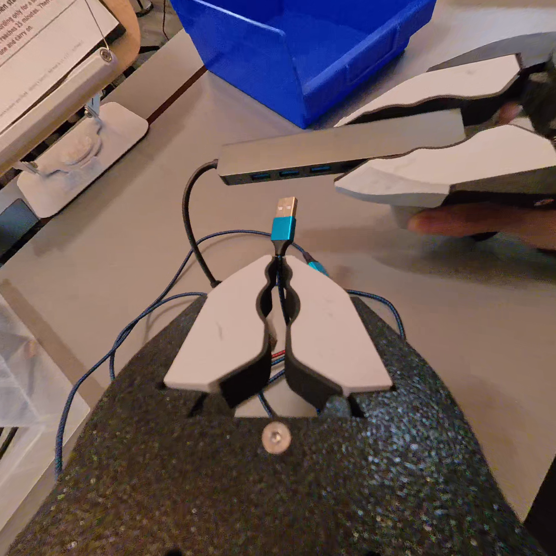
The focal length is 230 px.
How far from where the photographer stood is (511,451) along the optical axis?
0.497ft

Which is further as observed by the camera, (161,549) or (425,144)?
(425,144)

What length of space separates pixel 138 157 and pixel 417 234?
0.403 m

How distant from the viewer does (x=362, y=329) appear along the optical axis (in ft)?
0.261

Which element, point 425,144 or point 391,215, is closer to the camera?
point 425,144

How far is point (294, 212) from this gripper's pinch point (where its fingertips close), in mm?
30

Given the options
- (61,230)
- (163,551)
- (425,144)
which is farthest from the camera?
(61,230)

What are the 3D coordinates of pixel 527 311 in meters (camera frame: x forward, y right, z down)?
(0.177, 0.190, 0.026)

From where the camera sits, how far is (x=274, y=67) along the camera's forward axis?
0.829 ft

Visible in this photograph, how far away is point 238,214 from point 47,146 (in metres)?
0.988

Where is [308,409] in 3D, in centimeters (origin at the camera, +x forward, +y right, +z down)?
(18.7, 2.5, 10.5)

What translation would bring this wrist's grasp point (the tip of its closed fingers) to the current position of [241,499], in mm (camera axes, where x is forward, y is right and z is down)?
(-102, -6, 50)

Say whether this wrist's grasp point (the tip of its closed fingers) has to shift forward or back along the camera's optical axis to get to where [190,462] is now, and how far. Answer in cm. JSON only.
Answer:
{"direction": "back", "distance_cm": 9.8}

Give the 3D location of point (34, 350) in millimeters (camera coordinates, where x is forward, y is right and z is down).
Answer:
(259, -270, 81)

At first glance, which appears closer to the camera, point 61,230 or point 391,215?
point 391,215

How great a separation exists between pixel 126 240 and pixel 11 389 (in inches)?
7.10

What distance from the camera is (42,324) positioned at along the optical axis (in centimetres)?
28.2

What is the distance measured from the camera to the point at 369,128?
13.1cm

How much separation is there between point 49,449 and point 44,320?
0.159m

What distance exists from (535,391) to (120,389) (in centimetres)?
24.3

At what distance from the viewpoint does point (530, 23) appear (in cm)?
28.2

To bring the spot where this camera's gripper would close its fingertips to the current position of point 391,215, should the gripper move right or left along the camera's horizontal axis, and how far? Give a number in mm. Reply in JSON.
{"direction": "right", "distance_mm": 114}

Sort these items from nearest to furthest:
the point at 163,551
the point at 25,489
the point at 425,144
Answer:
the point at 163,551 → the point at 425,144 → the point at 25,489

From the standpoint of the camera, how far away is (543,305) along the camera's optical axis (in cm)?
17.6

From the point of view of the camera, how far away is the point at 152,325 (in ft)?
0.813

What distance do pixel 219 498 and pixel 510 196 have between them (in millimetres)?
146

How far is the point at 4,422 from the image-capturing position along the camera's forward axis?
15.9cm
